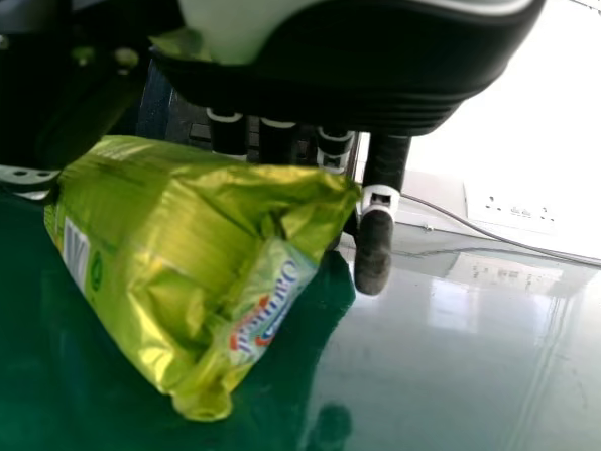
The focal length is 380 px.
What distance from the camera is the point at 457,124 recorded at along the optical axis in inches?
27.70

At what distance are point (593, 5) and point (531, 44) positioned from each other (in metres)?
0.222

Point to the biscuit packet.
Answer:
(182, 251)

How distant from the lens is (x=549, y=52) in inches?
25.50

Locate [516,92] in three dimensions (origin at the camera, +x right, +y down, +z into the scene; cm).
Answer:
(44.7, -27.5, 67.4)

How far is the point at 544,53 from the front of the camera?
650mm

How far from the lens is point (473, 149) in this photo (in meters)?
0.705

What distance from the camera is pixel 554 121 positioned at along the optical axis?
0.670 metres

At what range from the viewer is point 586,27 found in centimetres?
62.2

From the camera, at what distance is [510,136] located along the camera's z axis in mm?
689

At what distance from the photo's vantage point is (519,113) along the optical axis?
2.231 ft

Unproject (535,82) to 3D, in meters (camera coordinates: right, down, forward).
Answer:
(0.493, -0.300, 0.664)
